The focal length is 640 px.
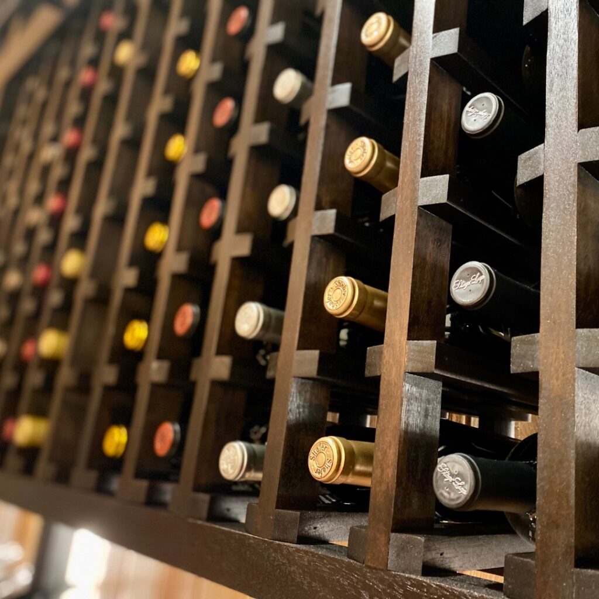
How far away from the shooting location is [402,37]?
64 centimetres

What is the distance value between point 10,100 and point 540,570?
1.92 metres

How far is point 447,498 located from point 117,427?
598mm

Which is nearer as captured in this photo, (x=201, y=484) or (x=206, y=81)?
(x=201, y=484)

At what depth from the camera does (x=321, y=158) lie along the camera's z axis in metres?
0.65

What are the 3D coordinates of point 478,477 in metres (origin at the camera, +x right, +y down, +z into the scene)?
(0.12, 0.12, 0.42)

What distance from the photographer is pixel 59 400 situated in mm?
1005

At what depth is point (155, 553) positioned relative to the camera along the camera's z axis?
0.71 meters

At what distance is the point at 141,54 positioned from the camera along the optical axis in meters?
1.11

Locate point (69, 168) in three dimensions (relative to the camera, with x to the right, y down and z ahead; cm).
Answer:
(-45, -26, 127)

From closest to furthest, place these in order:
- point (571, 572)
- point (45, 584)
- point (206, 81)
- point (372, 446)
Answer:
1. point (571, 572)
2. point (372, 446)
3. point (206, 81)
4. point (45, 584)

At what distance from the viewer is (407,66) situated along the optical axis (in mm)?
590

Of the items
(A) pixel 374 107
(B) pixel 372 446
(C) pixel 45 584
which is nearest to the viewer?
(B) pixel 372 446

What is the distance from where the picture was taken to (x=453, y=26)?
0.58 m

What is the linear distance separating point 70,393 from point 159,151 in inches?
15.9

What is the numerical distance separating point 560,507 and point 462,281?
175 mm

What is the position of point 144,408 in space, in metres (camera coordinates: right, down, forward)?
(-0.19, 0.14, 0.80)

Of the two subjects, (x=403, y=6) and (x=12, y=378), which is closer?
(x=403, y=6)

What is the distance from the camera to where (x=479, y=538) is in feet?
1.68

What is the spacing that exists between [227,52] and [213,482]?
579mm

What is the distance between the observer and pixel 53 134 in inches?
54.8

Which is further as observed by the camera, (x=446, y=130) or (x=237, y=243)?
(x=237, y=243)

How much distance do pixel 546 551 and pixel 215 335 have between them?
42cm
